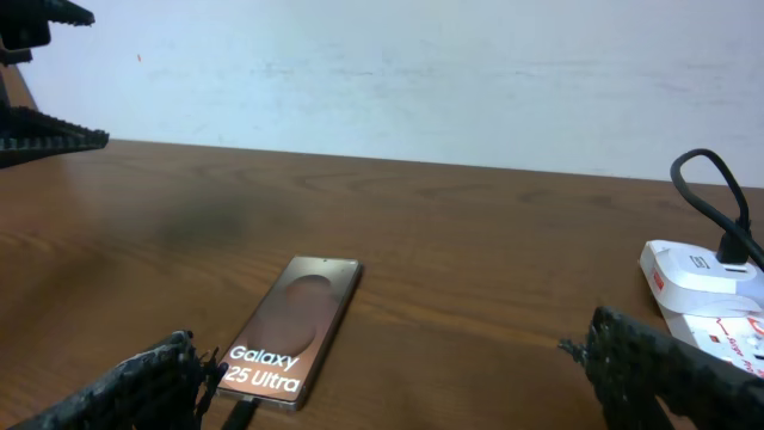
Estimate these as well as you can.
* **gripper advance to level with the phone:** 0.15 meters
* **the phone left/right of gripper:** left
